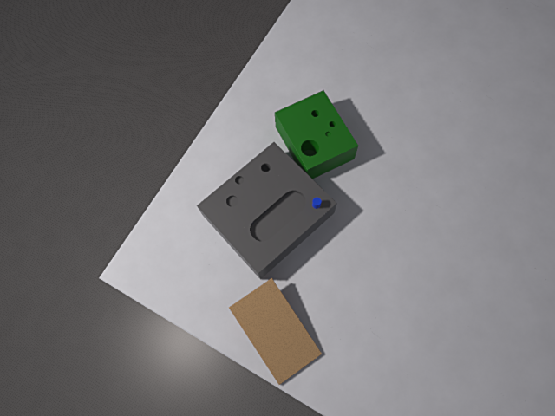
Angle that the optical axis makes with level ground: 71 degrees
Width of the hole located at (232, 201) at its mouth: 0.02 m
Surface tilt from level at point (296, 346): 14 degrees
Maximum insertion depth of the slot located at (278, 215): 0.01 m
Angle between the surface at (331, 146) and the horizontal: 0 degrees
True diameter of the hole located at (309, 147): 0.03 m
